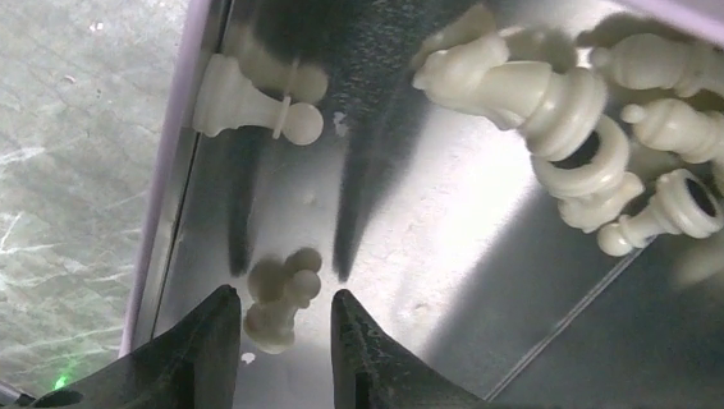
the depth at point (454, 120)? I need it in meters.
0.122 m from the camera.
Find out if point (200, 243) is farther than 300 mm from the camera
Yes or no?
no
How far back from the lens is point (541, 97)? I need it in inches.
Its depth is about 4.1 in.
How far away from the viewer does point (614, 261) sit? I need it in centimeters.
14.8 cm, roughly.
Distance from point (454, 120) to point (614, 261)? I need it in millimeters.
It comes to 62 mm.
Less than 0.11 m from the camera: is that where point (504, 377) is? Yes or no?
no
